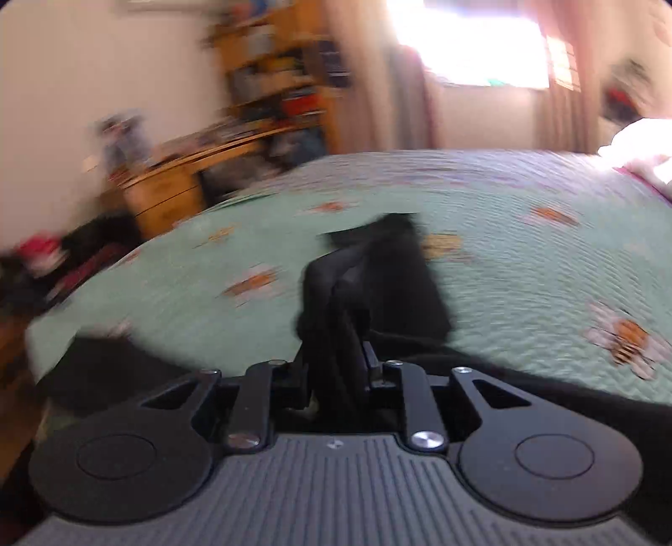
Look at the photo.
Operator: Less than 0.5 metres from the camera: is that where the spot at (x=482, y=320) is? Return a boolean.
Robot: true
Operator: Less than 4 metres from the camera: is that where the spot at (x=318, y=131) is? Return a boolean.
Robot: true
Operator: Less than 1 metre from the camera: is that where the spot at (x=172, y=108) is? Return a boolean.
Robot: false
